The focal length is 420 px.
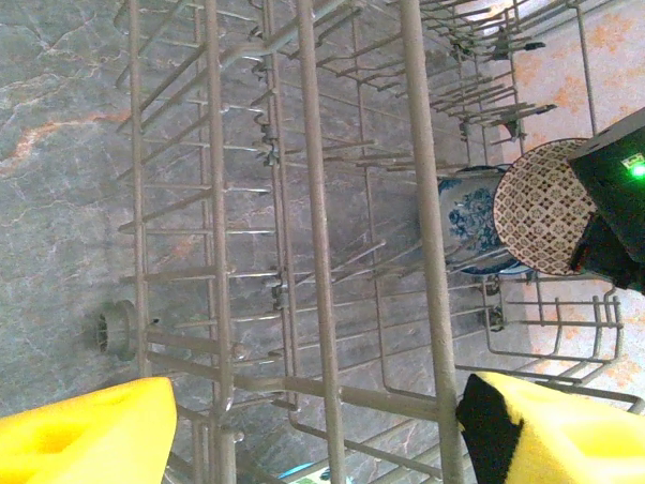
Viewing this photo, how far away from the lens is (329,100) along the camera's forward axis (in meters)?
0.428

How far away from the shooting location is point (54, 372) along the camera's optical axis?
0.788 ft

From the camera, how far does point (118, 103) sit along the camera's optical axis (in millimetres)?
284

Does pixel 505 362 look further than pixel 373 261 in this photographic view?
Yes

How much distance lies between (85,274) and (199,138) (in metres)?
0.129

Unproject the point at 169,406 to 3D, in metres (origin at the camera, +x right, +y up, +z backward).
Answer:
(-0.034, -0.036, -0.092)

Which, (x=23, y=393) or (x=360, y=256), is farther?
(x=360, y=256)

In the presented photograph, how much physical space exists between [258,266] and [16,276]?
16.4 centimetres

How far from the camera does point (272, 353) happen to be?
0.338m

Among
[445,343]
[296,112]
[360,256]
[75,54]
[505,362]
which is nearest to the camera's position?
[445,343]

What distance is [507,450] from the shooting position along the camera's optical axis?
2.96 inches

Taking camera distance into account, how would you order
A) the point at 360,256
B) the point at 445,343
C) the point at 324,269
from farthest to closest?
the point at 360,256
the point at 324,269
the point at 445,343

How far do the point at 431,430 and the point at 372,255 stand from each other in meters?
0.211

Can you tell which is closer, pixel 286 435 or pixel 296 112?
pixel 286 435

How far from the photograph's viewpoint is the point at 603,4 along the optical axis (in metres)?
0.619

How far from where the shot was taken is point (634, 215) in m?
0.183

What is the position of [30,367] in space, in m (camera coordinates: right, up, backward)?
(-0.165, -0.071, -0.233)

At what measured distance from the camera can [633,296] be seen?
0.623 meters

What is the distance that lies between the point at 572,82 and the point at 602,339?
0.405 meters

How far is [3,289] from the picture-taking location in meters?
0.229

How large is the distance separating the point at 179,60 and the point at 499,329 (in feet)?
1.718

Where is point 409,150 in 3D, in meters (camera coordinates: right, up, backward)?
(0.105, 0.111, -0.510)
